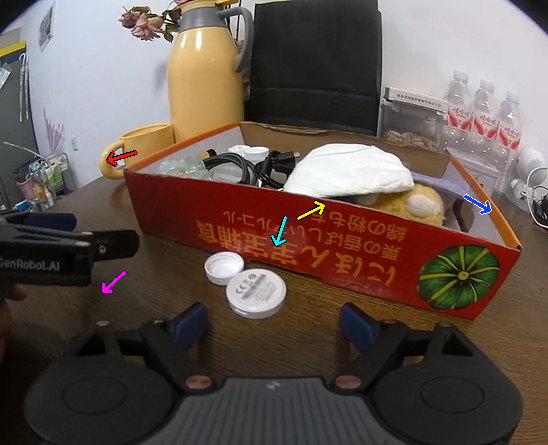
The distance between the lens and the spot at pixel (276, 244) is 177 mm.
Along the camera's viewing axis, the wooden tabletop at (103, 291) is 175 mm out.
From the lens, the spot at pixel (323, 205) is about 144 mm away.
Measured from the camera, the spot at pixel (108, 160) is 329 mm away.
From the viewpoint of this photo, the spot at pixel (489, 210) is 154 mm away.
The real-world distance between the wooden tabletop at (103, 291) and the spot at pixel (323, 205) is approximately 184 mm.
